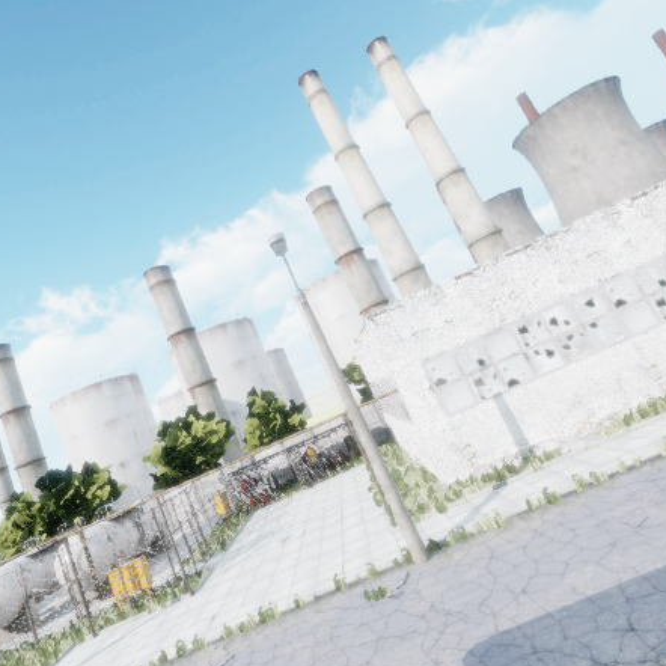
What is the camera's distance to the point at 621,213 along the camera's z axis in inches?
861

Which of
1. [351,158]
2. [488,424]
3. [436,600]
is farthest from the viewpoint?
[351,158]

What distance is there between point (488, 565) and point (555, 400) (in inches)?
387

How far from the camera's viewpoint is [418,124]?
42.9 metres

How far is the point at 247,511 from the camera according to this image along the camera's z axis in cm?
3622

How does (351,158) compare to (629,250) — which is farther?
(351,158)

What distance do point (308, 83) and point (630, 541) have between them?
43.0 meters

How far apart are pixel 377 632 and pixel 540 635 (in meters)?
3.92

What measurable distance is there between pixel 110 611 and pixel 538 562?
812 inches

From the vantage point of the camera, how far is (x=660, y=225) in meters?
21.8

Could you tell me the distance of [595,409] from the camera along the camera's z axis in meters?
20.9

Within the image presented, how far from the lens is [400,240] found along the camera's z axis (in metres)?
41.3

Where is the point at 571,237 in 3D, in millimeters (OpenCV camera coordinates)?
(9952, -4139, 21777)

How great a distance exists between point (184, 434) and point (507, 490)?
3244 centimetres

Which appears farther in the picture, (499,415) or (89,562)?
(89,562)

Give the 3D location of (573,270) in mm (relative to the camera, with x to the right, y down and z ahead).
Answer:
(9896, -2700, 21599)

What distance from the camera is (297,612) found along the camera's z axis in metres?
14.9

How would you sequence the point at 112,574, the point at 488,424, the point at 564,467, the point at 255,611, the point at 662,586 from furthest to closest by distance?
the point at 112,574, the point at 488,424, the point at 564,467, the point at 255,611, the point at 662,586

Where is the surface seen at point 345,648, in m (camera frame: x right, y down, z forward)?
(0.20, 7.39, 11.81)

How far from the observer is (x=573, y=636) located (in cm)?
929

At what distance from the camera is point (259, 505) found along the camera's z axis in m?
36.3

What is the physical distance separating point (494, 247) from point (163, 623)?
3497 centimetres

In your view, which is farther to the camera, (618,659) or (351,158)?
(351,158)
